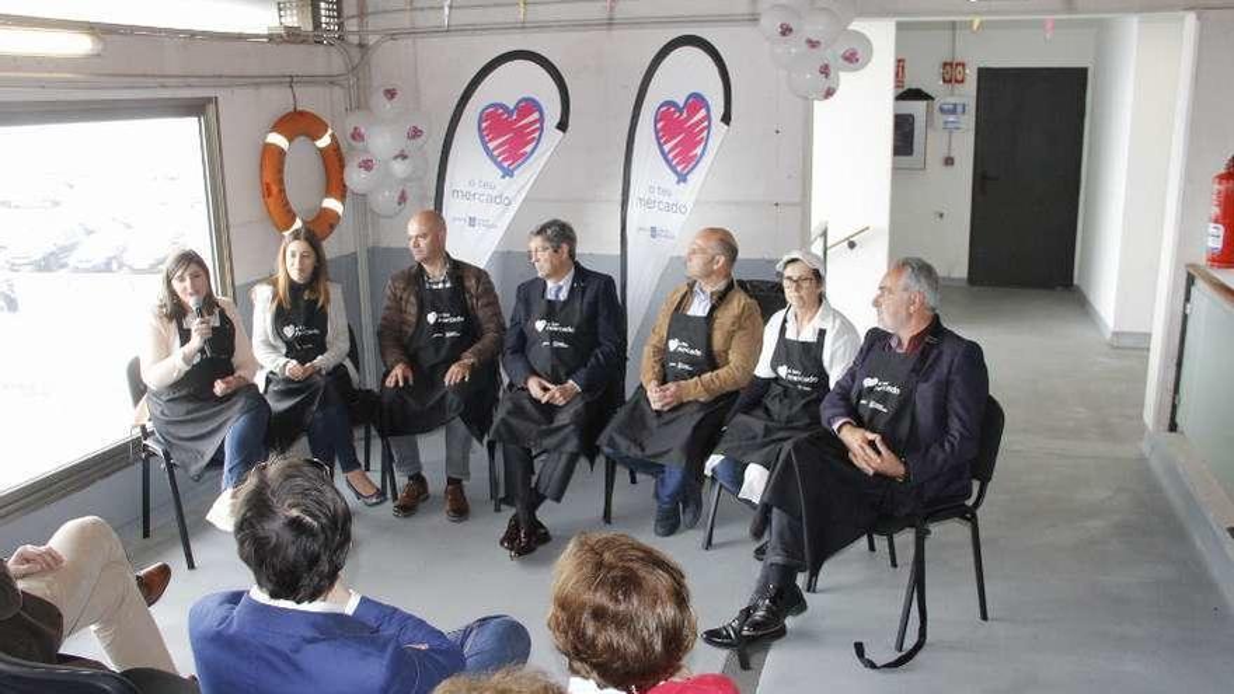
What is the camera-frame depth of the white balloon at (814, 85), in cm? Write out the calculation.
Edge pixels: (789, 88), (839, 84)
Physical span parallel to the image plane ≈ 21.2 cm
Apparent span = √((839 − 789)² + (88 − 84)²) = 50 px
Focal length ≈ 1080 px
Distance from the camera = focal length × physical span / apparent span = 1080 × 21.2 / 50 = 457.9 cm
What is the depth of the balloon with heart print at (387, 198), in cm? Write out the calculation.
Edge pixels: (367, 199), (408, 199)
Physical span parallel to the image plane ≈ 20.1 cm
Apparent span = 408 − 367 = 41 px
Distance from the camera = focal length × physical span / apparent span = 1080 × 20.1 / 41 = 529.5 cm
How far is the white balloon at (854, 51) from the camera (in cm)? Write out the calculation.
Edge pixels: (852, 29), (852, 72)
Physical span parallel to the image plane ≈ 18.3 cm
Apparent span = 72 − 29 = 43 px
Distance from the camera = focal length × physical span / apparent span = 1080 × 18.3 / 43 = 459.6 cm
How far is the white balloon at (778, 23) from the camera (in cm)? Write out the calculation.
Edge pixels: (758, 22), (802, 22)
Physical span parallel to the image plane ≈ 18.4 cm
Apparent span = 802 − 758 = 44 px
Distance from the camera = focal length × physical span / apparent span = 1080 × 18.4 / 44 = 451.6 cm
